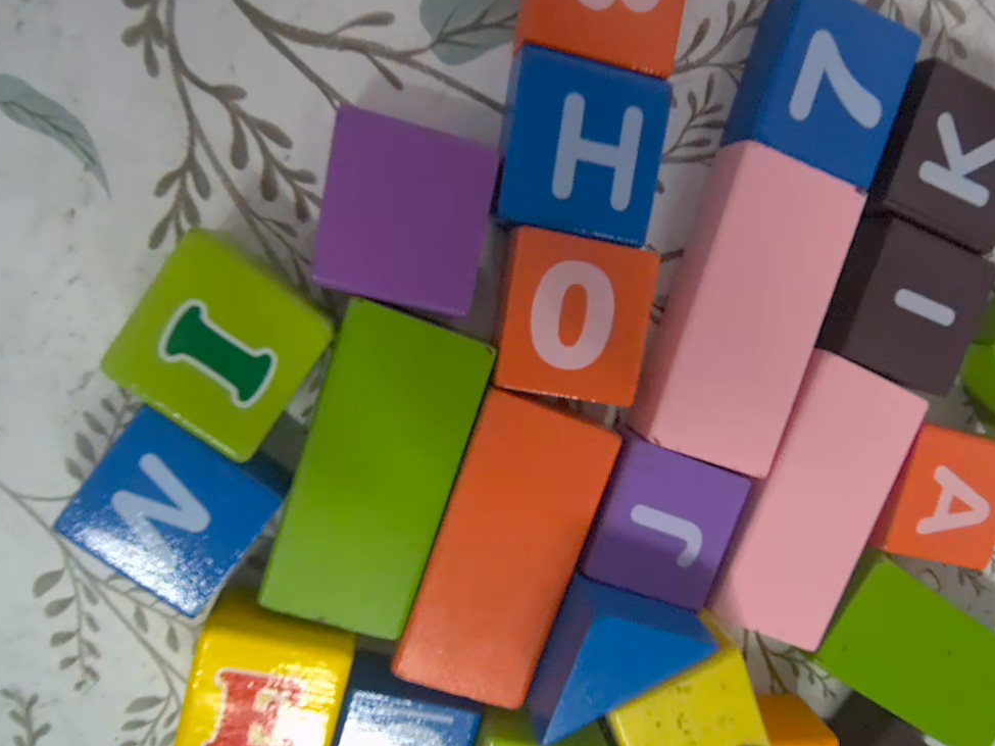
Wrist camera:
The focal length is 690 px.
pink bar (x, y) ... <818, 503>
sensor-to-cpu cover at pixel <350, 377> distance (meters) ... Not found
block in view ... Yes
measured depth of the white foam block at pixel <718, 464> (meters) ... Not visible
